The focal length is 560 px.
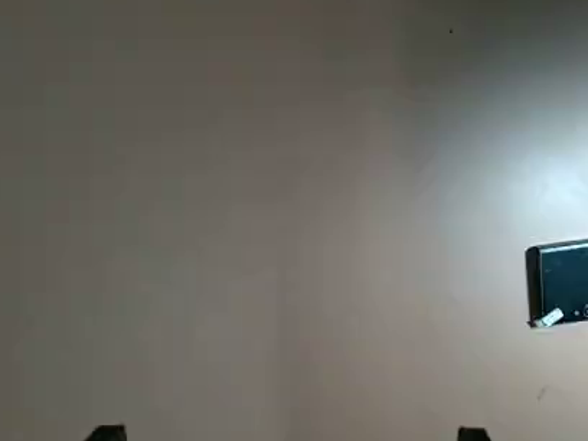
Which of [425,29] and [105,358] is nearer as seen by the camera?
[425,29]

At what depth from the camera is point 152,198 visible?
58.4cm

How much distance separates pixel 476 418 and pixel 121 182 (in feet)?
1.506

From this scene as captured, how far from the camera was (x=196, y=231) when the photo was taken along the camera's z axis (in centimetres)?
58.7

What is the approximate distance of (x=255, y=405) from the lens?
611 mm

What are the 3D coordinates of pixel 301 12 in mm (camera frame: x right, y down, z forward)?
(8, -201, 552)

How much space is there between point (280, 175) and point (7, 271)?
307mm

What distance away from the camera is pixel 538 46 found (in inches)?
21.46

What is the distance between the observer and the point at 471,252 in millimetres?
576

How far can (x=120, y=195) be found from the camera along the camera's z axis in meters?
0.585

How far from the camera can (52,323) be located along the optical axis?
0.609 m

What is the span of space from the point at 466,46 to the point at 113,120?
0.357 metres

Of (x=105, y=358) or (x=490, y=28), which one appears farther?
(x=105, y=358)

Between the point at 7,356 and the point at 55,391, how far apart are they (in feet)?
0.207

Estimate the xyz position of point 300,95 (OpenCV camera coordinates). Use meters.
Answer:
(0.007, -0.123, 0.563)

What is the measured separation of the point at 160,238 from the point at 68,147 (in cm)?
12.8

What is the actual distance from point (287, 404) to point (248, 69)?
35.6 cm

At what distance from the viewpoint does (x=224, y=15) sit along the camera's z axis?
0.556m

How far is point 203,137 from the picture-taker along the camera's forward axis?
0.573 meters

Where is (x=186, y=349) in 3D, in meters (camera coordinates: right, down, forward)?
(-0.116, 0.140, 0.606)

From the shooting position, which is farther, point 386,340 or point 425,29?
point 386,340
